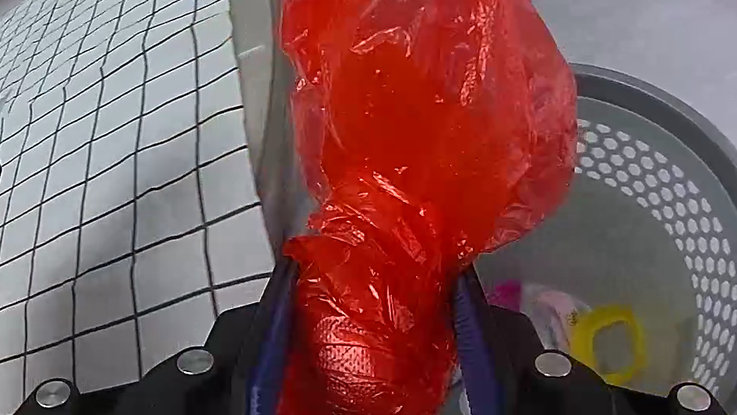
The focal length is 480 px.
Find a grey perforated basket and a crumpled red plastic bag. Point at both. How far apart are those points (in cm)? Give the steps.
Grey perforated basket: pixel (672, 207), depth ≈ 26.7 cm
Crumpled red plastic bag: pixel (417, 113), depth ≈ 10.3 cm
Difference in the image plane ≈ 19.0 cm
Depth difference = 26.7 − 10.3 = 16.4 cm
Distance = √(difference in the image plane² + depth difference²) = √(19.0² + 16.4²) = 25.1 cm
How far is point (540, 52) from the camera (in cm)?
10.9
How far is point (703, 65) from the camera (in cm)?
111.7
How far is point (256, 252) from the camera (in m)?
0.220
